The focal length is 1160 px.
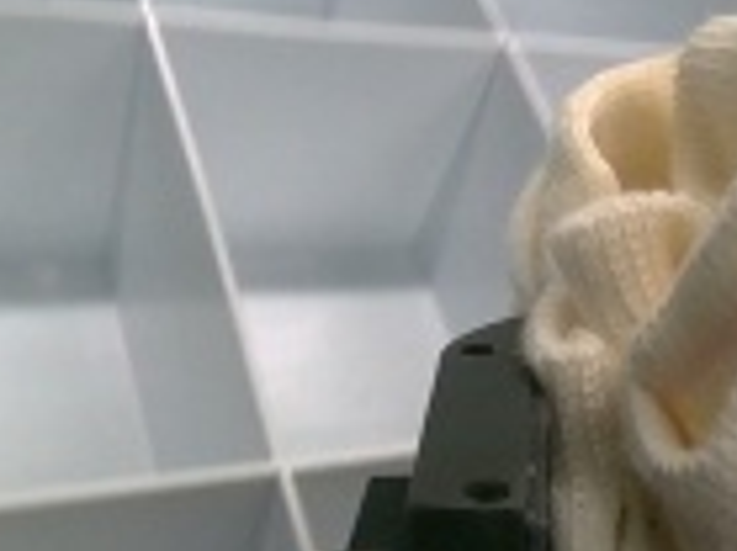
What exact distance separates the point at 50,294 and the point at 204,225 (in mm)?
66

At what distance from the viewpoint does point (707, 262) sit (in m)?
0.08

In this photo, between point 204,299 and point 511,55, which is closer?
point 204,299

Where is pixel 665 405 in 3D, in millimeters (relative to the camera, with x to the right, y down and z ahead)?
(23, 10, 87)

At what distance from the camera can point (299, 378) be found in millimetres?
217

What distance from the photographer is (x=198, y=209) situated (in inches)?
6.35

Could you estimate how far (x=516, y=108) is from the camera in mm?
204

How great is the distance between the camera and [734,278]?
81mm

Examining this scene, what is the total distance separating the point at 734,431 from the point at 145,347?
13.1 cm

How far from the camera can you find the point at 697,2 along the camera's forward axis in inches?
9.55

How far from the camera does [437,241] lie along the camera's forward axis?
0.759ft

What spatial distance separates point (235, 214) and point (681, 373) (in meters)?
0.14

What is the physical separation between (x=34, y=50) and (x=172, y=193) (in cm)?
3.1

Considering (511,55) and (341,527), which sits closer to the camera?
(341,527)

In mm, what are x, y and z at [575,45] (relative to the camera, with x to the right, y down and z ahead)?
(39, -42, 214)

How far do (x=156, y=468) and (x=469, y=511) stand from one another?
0.13 m

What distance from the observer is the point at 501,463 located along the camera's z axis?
82 mm

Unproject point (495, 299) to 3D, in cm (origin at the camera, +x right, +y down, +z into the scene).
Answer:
(2.4, 0.5, 21.5)

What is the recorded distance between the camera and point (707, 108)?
9.3cm

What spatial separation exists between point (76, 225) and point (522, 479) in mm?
145
